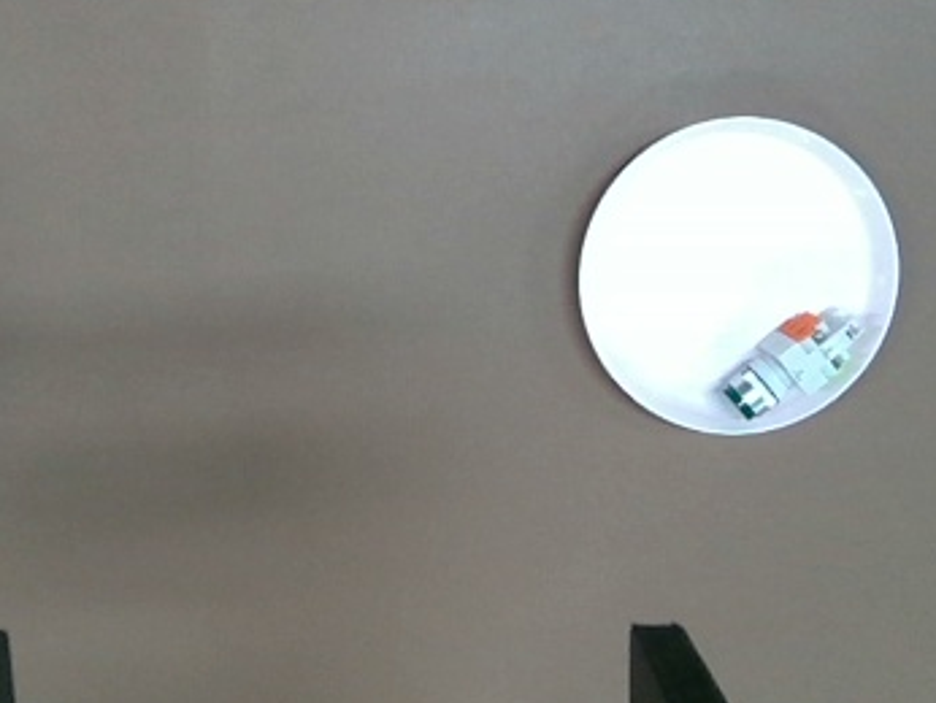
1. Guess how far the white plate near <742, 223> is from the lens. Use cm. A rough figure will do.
Around 61 cm
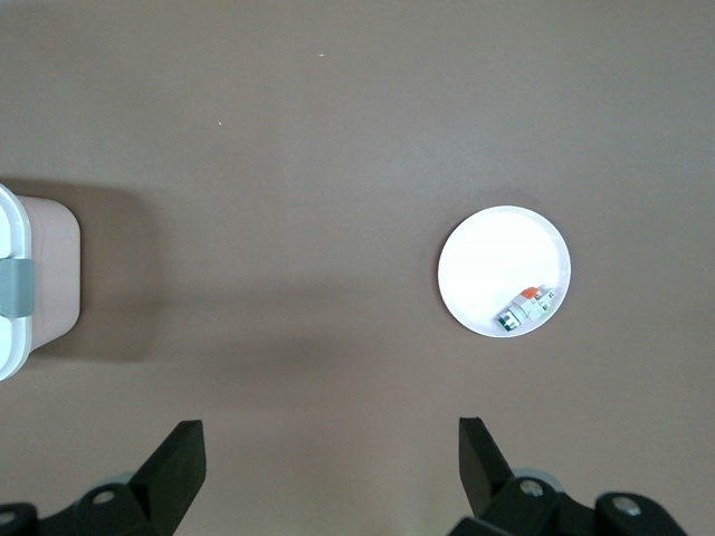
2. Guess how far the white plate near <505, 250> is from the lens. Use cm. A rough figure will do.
Around 61 cm
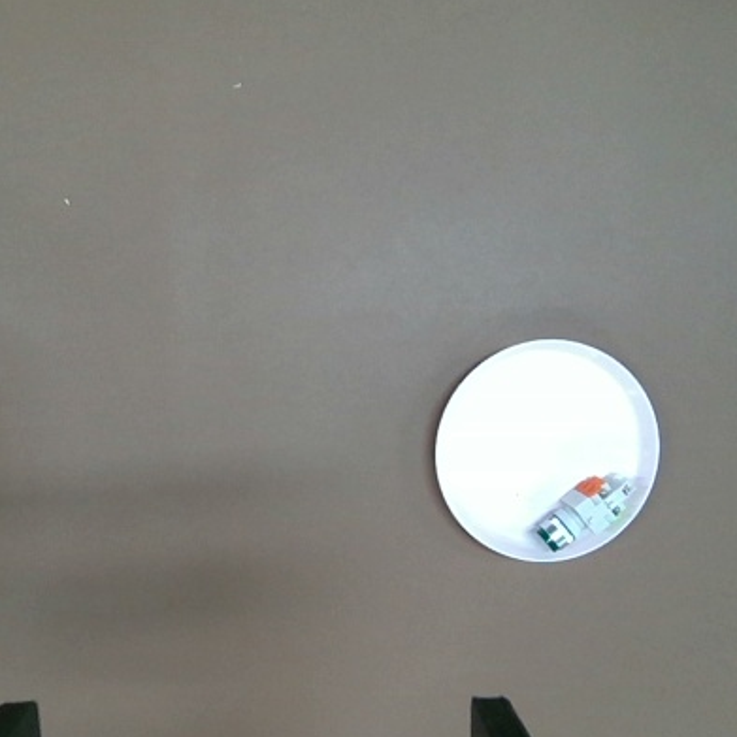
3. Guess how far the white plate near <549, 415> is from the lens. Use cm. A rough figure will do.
Around 61 cm
